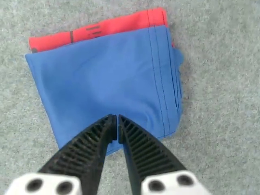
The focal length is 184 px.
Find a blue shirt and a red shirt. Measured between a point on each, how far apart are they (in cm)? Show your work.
Blue shirt: pixel (109, 81), depth ~ 21.5 cm
Red shirt: pixel (102, 26), depth ~ 22.4 cm
Offset in the image plane ~ 6.8 cm
Depth offset = 22.4 - 21.5 = 0.9 cm
Distance = sqrt(offset in the image plane**2 + depth offset**2) = sqrt(6.8**2 + 0.9**2) = 6.9 cm
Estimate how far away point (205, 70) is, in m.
0.258
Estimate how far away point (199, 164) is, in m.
0.272
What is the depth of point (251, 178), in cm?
28.0
